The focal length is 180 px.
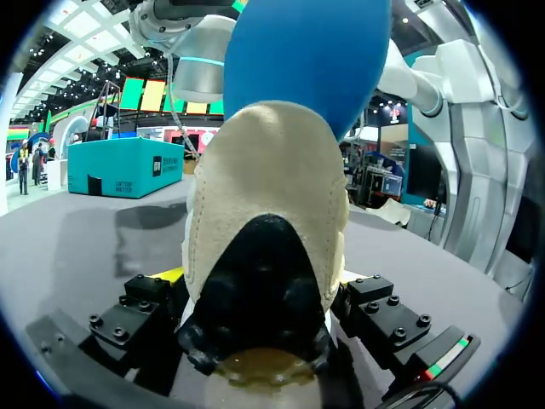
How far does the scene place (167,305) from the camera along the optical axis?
0.066 meters

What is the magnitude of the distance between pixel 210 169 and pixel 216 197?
0.011m

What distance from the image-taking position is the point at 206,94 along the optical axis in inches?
9.59

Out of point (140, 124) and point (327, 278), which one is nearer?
point (327, 278)

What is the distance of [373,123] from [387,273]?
20.037ft

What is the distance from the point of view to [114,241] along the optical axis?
0.155 meters

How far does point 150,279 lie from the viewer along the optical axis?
0.229ft

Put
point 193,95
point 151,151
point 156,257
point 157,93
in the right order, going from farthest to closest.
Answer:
point 157,93, point 151,151, point 193,95, point 156,257

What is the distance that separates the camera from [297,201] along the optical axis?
6.5cm

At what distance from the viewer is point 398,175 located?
12.445 ft

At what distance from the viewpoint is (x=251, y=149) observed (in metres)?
0.064

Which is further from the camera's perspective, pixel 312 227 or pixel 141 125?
pixel 141 125

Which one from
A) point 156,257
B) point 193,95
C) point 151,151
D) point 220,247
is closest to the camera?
point 220,247

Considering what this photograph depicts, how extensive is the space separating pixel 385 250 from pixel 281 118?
254mm

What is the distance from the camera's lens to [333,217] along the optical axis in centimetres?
6.9

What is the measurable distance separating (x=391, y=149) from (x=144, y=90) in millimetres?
7896

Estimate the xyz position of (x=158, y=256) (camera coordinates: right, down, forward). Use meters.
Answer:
(-0.109, 0.053, 0.153)

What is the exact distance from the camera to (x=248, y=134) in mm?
64

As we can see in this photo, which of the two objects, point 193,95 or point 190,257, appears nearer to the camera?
point 190,257

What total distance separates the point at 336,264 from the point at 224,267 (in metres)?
0.046

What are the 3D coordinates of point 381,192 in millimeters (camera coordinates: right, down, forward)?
(2877, -302, 3858)

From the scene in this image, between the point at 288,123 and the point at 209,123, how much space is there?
562.1 cm

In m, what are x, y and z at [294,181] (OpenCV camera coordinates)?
(0.010, -0.008, 0.065)
